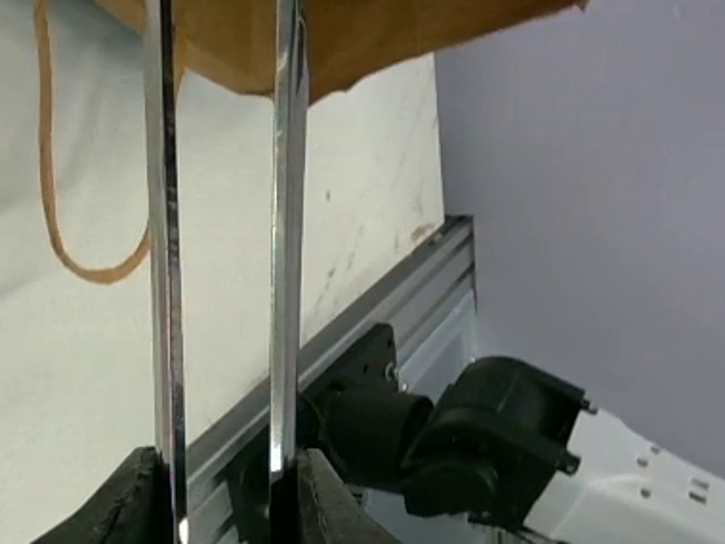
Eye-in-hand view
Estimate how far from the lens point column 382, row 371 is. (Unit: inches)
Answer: 21.5 inches
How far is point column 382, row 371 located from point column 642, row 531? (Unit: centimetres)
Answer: 21.9 centimetres
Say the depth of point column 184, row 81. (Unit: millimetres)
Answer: 347 millimetres
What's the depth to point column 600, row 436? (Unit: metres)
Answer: 0.399 metres
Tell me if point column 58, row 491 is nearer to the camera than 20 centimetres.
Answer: no
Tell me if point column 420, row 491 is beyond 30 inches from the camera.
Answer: no
